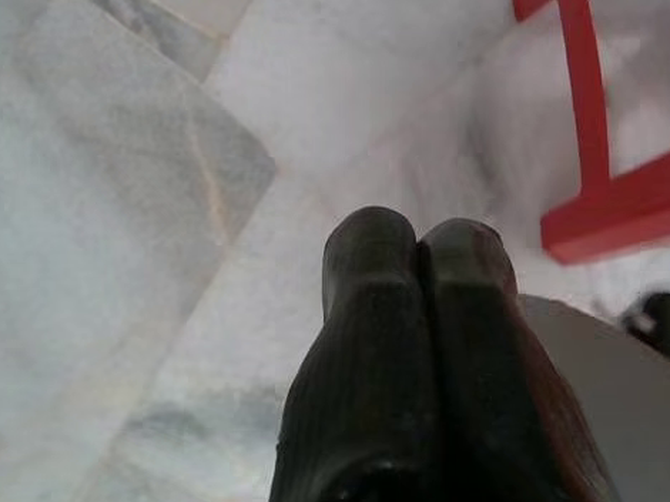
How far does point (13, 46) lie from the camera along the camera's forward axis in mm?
673

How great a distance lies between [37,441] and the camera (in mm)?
654

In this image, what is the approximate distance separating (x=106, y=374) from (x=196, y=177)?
9.30 inches

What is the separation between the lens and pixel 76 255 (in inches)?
26.06

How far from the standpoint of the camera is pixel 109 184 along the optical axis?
66.4 centimetres

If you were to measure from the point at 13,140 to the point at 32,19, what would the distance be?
142mm

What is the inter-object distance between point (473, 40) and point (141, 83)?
38.7 centimetres

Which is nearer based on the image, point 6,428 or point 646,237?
point 646,237

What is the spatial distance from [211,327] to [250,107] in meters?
0.251

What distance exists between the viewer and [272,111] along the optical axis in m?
0.664

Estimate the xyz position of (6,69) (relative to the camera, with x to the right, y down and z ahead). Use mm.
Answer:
(-374, -208, 673)

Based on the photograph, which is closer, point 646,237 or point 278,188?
point 646,237

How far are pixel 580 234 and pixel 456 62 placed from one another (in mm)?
250

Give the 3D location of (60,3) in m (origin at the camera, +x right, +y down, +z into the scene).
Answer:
(-0.316, -0.286, 0.674)

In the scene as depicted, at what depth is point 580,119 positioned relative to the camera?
1.792ft

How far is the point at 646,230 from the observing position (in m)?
0.480

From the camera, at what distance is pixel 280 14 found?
0.671 meters

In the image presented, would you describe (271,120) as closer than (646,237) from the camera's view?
No

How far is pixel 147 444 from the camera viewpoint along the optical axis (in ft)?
2.136

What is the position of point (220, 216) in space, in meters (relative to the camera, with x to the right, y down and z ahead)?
(-0.128, -0.040, 0.659)

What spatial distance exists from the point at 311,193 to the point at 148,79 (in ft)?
0.748
